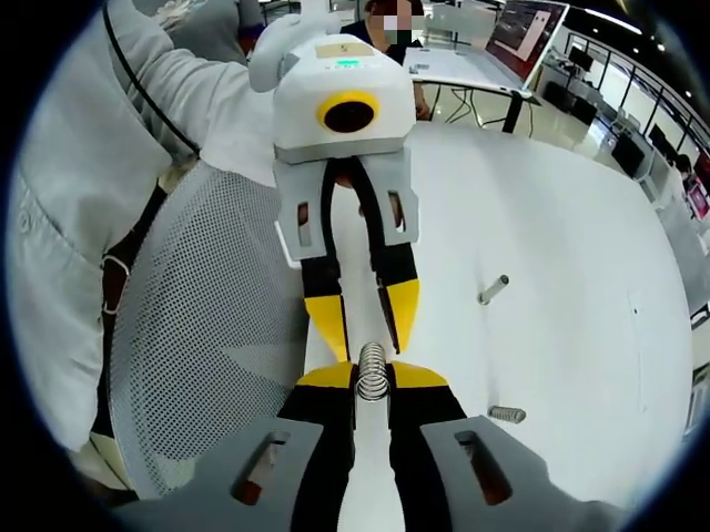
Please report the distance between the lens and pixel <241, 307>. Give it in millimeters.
roughly 214 millimeters
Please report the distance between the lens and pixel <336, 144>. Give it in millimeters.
roughly 113 millimeters
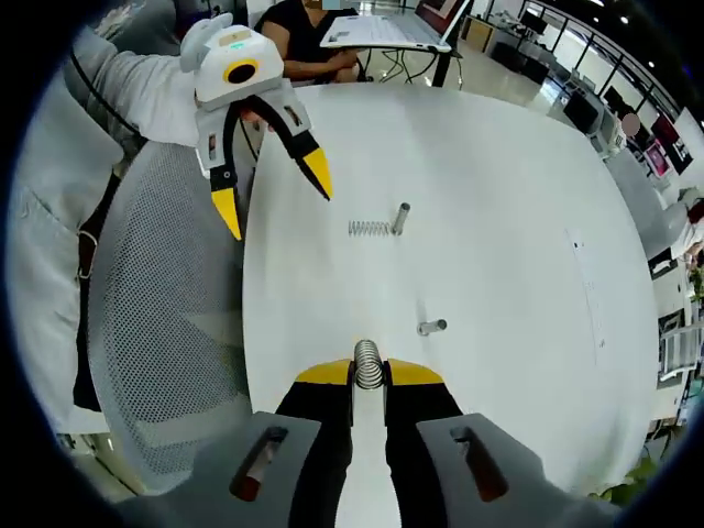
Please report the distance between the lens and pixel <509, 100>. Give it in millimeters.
roughly 1992 millimeters
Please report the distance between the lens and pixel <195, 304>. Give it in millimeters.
roughly 228 millimeters
